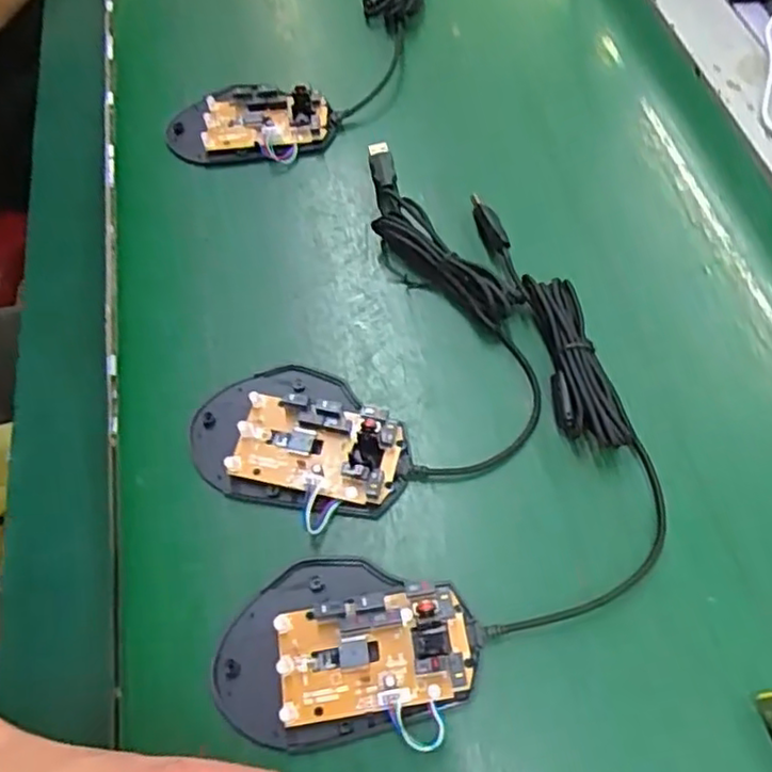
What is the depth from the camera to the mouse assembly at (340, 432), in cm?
36.6
